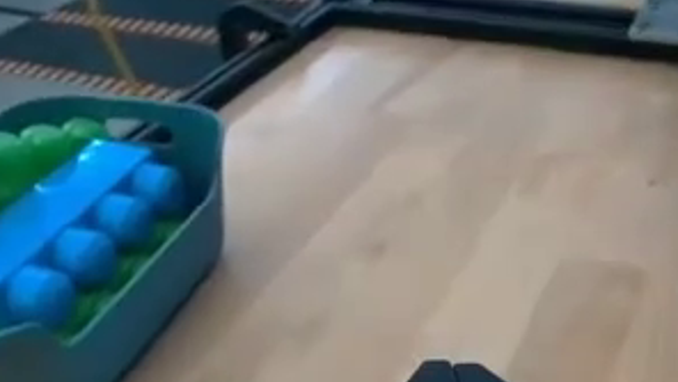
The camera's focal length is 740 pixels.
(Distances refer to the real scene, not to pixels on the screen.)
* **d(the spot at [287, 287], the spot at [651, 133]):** 0.287 m
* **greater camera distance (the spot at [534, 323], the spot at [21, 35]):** the spot at [21, 35]
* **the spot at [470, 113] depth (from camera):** 0.569 m
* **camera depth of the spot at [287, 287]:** 0.411 m
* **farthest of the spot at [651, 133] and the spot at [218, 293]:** the spot at [651, 133]
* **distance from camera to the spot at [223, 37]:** 0.726 m
